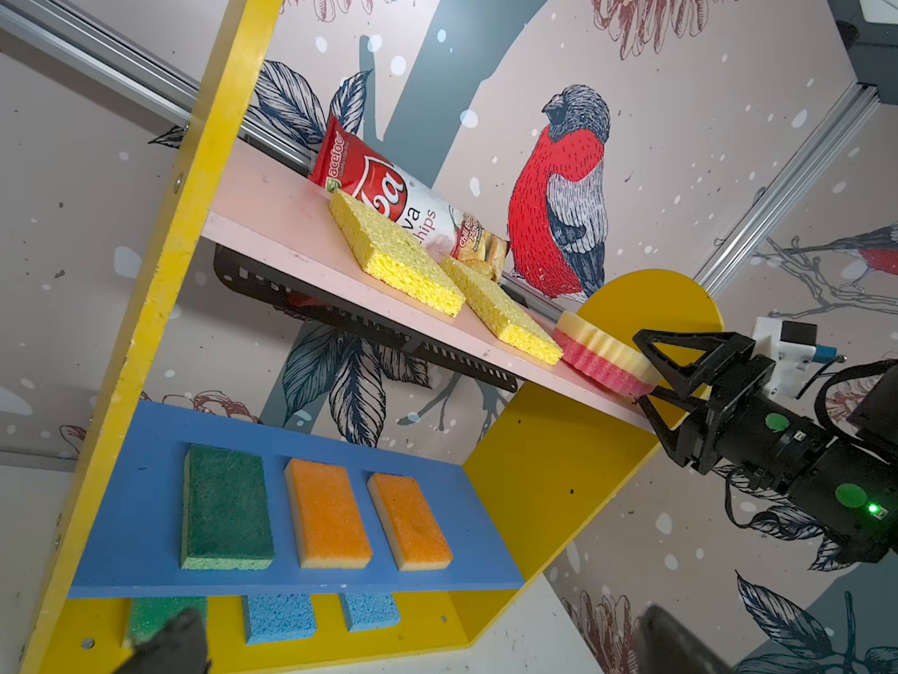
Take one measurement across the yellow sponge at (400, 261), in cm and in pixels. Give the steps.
Actual size: about 11.5 cm
Opposite edges: (332, 215), (462, 303)
Size in pixels = sqrt((462 - 332)^2 + (303 - 215)^2) = 157 px
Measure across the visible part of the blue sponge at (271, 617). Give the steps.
Actual size: about 7.7 cm
Opposite edges: (245, 621), (314, 613)
Size in pixels = sqrt((314 - 245)^2 + (621 - 613)^2) = 69 px
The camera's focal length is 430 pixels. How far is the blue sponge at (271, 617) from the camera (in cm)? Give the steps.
Depth = focal length * actual size / size in pixels = 430 * 7.7 / 69 = 48.0 cm
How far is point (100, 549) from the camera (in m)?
0.321
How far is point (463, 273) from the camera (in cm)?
38.4
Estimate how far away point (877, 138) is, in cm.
67.7
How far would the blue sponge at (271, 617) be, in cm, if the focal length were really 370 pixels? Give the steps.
Depth = focal length * actual size / size in pixels = 370 * 7.7 / 69 = 41.3 cm
